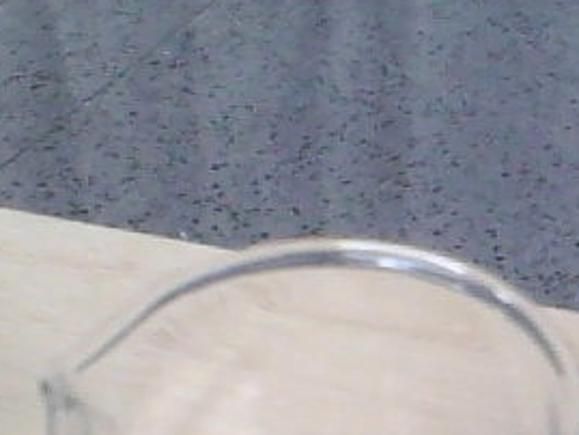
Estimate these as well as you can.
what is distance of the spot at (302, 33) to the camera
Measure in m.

Depth: 0.385 metres.

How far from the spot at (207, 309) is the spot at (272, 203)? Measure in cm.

16.1 centimetres

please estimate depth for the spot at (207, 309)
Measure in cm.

Looks like 12.2 centimetres.

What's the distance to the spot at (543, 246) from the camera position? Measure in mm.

Around 257 millimetres.

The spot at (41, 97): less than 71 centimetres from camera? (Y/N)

Y

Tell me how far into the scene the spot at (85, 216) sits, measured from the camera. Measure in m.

About 0.282 metres from the camera.

